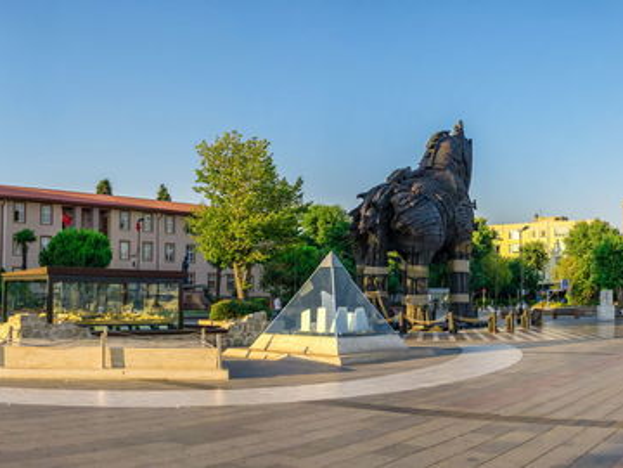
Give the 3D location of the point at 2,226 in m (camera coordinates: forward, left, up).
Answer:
(67.94, 27.03, 0.68)

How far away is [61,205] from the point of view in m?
71.1

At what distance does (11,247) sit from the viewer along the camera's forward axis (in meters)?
68.4

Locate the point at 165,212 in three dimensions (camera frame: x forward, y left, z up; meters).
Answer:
(77.18, 14.38, 2.13)

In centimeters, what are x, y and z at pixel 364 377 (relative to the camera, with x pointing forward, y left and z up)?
(1646, -108, -295)

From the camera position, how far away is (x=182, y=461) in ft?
25.8

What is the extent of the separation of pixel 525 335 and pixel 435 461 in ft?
82.1

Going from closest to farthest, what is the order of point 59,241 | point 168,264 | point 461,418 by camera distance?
point 461,418
point 59,241
point 168,264

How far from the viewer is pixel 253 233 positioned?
44.5 m

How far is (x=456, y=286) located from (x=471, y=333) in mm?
4077

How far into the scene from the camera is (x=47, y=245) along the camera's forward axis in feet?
216

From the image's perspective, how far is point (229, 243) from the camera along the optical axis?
44.9m

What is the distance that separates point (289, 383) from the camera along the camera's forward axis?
14907 mm

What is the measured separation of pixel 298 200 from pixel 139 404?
36.5 metres

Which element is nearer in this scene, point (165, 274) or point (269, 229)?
point (165, 274)

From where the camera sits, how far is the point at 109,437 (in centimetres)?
902

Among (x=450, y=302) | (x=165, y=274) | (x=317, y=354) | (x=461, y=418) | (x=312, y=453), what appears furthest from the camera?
(x=450, y=302)

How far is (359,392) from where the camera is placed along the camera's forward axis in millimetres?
13874

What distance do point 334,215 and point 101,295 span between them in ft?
156

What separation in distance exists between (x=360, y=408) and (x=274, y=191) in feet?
113

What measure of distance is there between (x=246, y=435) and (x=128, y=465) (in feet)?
6.73

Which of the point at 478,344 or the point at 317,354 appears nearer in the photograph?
the point at 317,354
